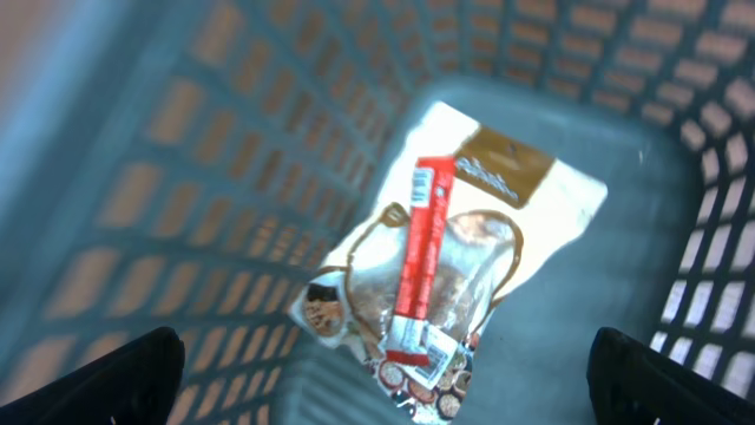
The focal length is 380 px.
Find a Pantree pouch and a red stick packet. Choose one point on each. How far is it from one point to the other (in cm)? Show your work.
Pantree pouch: at (525, 201), depth ≈ 29.6 cm
Red stick packet: at (433, 170), depth ≈ 30.3 cm
Offset across the image ≈ 7.5 cm
Depth offset = 30.3 - 29.6 = 0.7 cm
Total distance = √(offset across the image² + depth offset²) = √(7.5² + 0.7²) = 7.5 cm
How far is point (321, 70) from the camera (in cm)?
22.4
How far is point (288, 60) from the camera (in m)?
0.20
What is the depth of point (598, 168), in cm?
29.2
